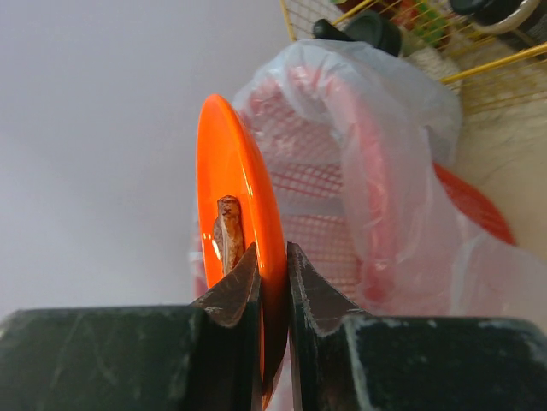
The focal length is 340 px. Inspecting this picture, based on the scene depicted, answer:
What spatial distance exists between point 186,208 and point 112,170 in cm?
10.6

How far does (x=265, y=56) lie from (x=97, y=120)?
234mm

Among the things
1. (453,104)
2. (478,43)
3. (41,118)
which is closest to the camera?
(453,104)

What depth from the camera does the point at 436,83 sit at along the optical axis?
230 millimetres

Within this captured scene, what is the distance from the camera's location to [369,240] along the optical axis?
0.470ft

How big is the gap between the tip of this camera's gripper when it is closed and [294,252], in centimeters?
2.2

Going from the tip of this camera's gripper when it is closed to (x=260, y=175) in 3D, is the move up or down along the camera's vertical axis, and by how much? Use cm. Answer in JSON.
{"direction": "up", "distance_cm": 2.9}

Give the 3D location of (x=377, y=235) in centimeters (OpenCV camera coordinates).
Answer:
(4.0, 1.0, 14.0)

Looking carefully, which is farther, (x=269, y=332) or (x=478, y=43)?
(x=478, y=43)

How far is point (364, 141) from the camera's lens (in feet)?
0.489

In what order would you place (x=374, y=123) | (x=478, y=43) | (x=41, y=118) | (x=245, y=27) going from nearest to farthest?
(x=374, y=123) < (x=478, y=43) < (x=41, y=118) < (x=245, y=27)

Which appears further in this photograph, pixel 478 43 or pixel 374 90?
pixel 478 43

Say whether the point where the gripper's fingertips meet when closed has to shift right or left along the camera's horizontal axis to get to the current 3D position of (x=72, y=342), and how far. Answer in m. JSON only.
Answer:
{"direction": "left", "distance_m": 0.019}

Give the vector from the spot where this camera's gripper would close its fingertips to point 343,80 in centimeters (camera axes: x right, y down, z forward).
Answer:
(3.2, -8.2, 1.6)

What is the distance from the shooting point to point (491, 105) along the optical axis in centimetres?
32.7

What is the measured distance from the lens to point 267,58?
1.537 feet

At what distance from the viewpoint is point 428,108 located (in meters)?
0.220

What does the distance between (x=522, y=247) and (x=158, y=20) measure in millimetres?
451

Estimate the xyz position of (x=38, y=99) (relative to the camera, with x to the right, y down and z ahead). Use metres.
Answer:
(-0.263, -0.120, 0.360)

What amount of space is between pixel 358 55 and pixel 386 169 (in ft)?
0.370

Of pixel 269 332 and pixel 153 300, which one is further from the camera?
pixel 153 300

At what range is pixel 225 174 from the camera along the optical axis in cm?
20.5

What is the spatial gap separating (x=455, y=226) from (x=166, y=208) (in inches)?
15.36

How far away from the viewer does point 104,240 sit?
42.9cm

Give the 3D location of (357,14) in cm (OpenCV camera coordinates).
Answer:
(6.5, -16.3, 27.9)

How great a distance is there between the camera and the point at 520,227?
292 millimetres

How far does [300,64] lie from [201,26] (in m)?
0.287
